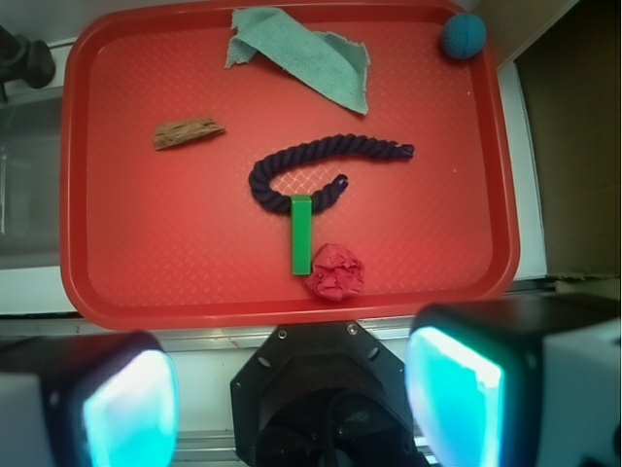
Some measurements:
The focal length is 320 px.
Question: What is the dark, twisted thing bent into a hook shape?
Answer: A piece of rope

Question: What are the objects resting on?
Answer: They are resting on a red plastic tray with a raised rim.

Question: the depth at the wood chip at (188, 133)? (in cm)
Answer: Looks like 28.4 cm.

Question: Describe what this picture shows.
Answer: A robot's gripper is above a red tray that holds a dark twisted rope, a green block, a crumpled red ball, a piece of wood, a pale green cloth and a blue ball.

